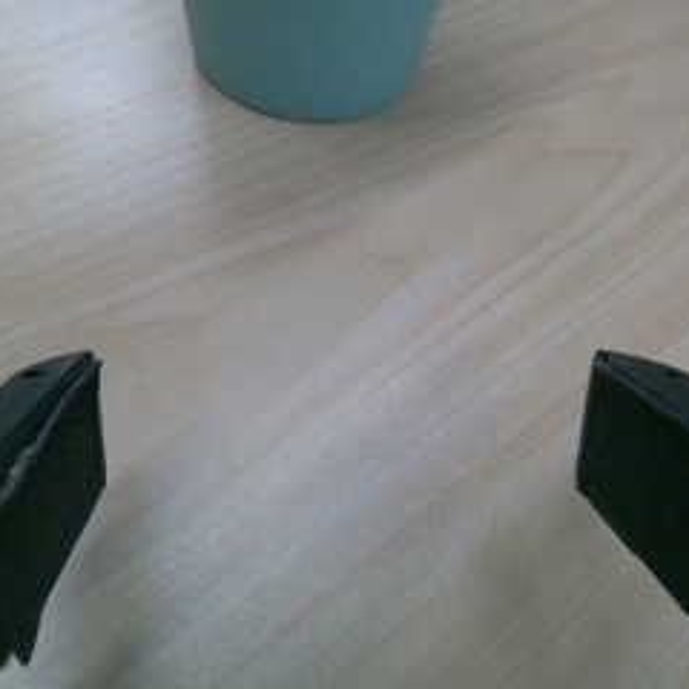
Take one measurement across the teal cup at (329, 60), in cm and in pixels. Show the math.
True size: about 6.2 cm
Edges: (196, 60), (417, 60)
Size in pixels = 417 - 196 = 221 px
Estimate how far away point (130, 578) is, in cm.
11.0
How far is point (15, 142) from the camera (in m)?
0.16
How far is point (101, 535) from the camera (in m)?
0.11
